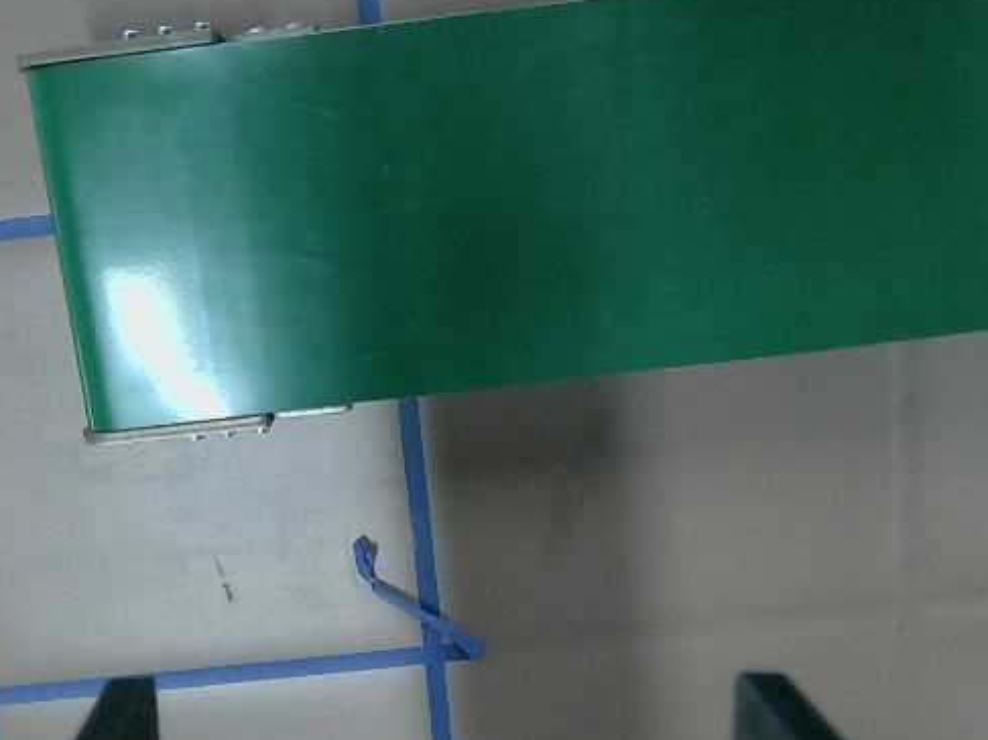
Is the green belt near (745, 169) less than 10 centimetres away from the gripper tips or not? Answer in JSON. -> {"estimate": false}
